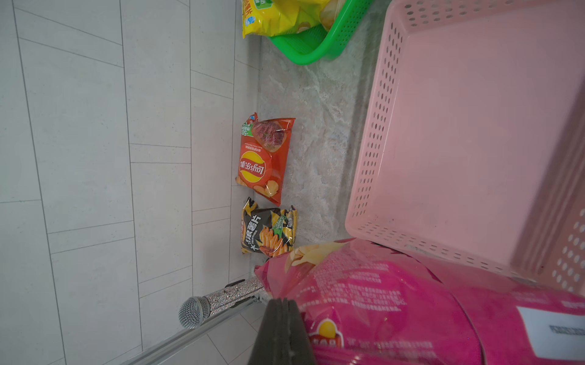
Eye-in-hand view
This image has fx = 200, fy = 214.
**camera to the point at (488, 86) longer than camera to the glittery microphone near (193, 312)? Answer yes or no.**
No.

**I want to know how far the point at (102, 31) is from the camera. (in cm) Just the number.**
37.1

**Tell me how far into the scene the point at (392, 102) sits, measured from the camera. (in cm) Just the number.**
36.7

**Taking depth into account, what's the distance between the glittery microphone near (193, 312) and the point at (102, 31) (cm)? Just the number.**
50.7

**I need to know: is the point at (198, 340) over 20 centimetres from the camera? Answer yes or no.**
Yes.

